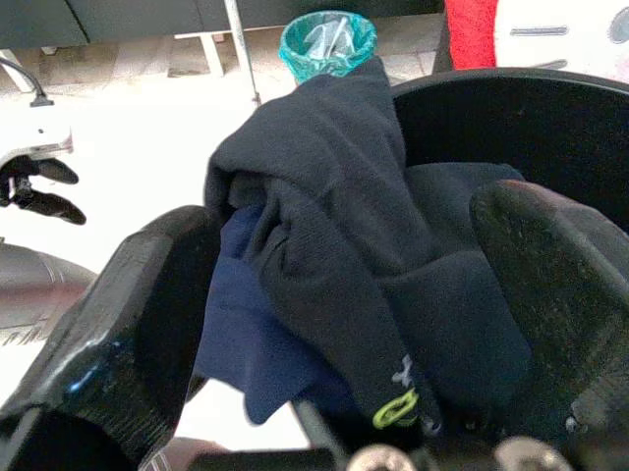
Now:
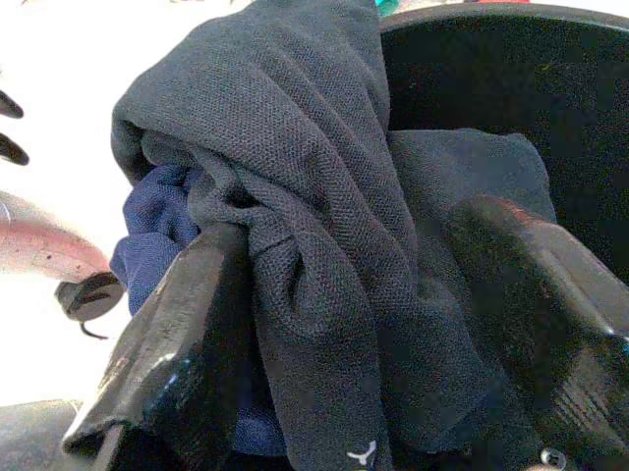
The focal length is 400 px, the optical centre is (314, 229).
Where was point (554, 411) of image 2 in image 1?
on the gripper
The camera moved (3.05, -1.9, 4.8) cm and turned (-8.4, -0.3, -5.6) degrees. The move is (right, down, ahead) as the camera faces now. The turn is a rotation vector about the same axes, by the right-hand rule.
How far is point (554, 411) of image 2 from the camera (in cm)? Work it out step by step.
In image 1: it moves with the camera, so can't triangulate
Depth by eye ≈ 6.4 cm
